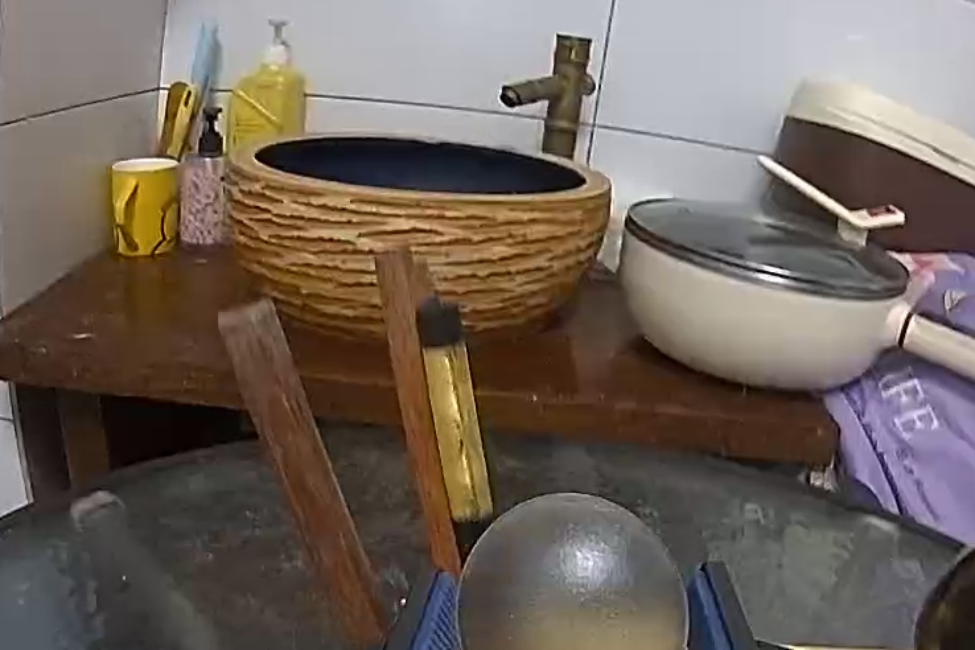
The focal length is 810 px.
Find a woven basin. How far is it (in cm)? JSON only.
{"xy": [507, 229], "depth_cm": 65.6}
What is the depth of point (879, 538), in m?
0.532
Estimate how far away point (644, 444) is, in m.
0.674
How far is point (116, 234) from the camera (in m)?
0.843
